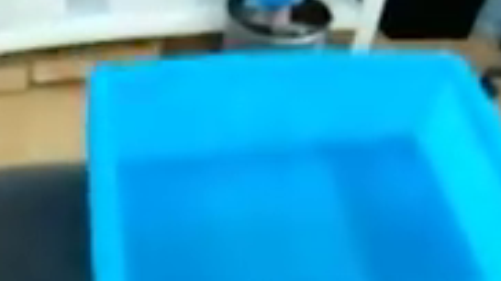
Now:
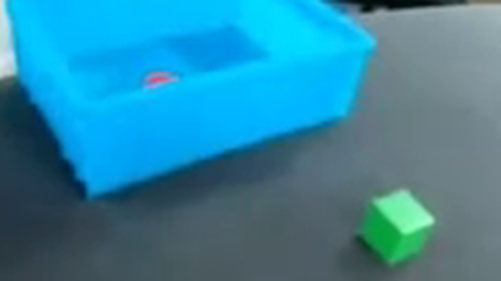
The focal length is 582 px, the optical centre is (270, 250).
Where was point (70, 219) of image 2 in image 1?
out of view
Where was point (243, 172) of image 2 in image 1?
out of view
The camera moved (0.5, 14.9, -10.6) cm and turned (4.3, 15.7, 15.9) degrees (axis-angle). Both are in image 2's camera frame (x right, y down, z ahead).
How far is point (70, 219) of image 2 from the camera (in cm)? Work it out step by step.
In image 1: out of view, so can't triangulate
Depth ≈ 33.7 cm
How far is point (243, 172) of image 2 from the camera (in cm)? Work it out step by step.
In image 1: out of view, so can't triangulate
Depth ≈ 39.0 cm
